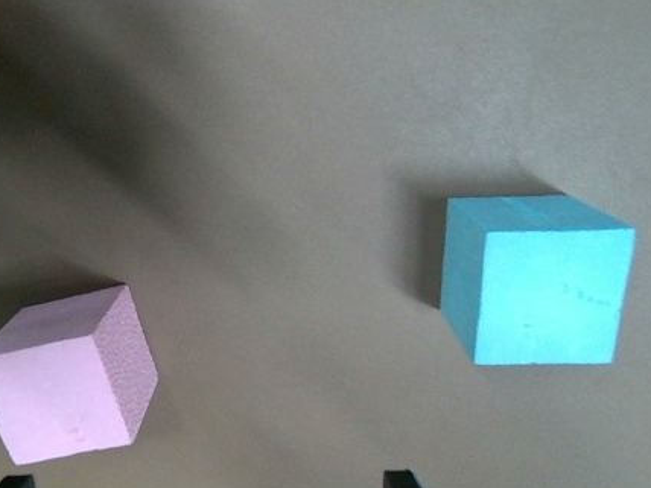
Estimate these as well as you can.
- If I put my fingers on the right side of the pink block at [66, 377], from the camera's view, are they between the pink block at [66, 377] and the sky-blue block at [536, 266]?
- Yes.
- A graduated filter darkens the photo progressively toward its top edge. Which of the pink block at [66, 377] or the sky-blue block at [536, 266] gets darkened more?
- The sky-blue block.
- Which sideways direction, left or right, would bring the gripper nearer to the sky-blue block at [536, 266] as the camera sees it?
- Right.
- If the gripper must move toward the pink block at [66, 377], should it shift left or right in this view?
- Left.
